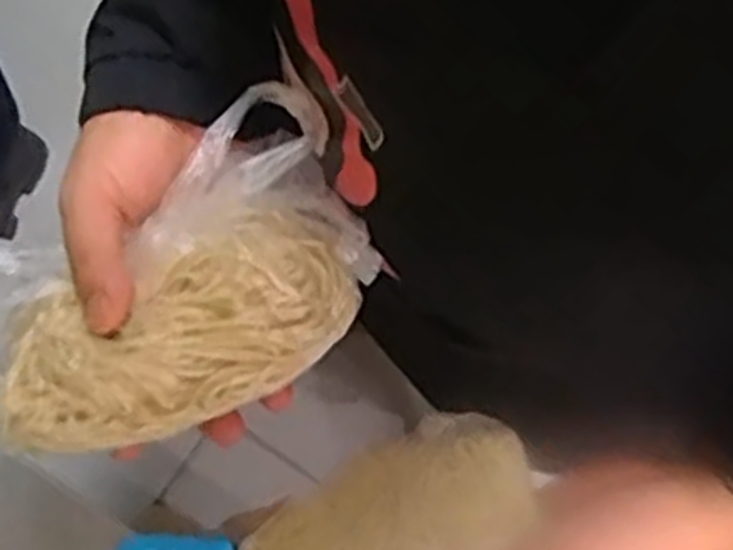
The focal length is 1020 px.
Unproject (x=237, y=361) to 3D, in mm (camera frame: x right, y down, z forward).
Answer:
(-50, 33, 398)

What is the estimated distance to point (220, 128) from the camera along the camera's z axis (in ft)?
1.33

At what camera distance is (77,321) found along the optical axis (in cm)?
39.7

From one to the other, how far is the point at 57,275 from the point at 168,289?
4.7 cm

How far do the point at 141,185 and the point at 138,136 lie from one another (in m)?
0.02

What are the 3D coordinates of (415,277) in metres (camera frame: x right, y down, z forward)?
(0.020, 0.001, 0.425)

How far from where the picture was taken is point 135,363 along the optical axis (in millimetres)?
386

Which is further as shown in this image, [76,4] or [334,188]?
[76,4]

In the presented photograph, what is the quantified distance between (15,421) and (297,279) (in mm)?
121

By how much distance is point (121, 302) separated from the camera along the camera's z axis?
38.5 centimetres

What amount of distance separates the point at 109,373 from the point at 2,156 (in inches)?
43.87

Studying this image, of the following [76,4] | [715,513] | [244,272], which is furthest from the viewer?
[76,4]

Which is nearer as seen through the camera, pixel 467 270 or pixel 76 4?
pixel 467 270

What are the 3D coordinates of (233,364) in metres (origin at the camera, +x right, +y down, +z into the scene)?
(-0.051, 0.035, 0.398)

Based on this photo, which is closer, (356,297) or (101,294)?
(101,294)

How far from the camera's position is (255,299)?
391mm

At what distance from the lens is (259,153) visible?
40.3 cm

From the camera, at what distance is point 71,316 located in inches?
15.71

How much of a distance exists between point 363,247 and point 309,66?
0.09 metres

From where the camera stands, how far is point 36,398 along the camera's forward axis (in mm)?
398

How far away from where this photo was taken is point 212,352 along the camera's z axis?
0.40 meters

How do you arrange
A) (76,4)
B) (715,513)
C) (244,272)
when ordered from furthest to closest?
1. (76,4)
2. (244,272)
3. (715,513)
